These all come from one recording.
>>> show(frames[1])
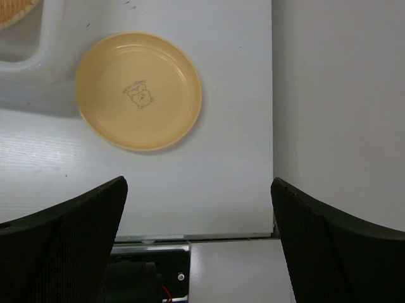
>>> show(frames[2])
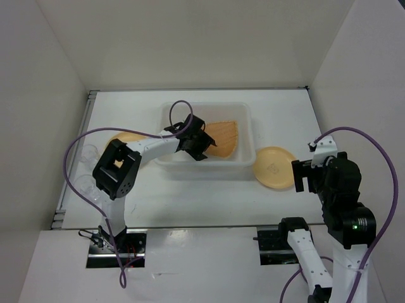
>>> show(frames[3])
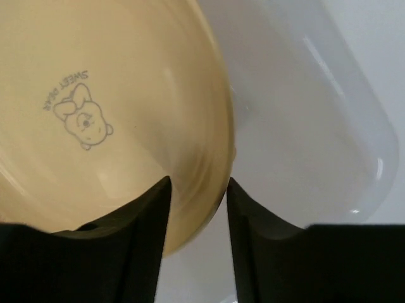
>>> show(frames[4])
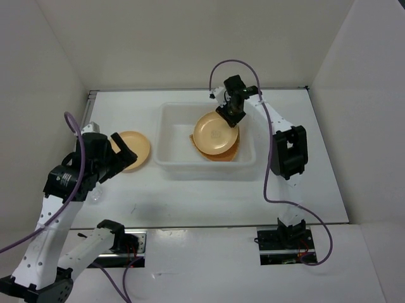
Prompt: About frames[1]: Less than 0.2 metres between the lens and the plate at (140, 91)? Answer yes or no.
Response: no

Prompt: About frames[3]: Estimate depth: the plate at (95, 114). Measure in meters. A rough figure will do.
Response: Somewhere near 0.15 metres.

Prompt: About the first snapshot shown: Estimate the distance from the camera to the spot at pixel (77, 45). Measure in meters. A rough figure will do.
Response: Roughly 0.40 metres.

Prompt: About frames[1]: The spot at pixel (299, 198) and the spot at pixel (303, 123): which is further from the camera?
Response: The spot at pixel (303, 123), I'd say.

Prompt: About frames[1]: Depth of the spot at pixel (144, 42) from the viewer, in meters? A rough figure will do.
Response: I'd estimate 0.42 metres.

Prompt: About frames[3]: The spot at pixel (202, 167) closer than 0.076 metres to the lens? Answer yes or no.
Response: no

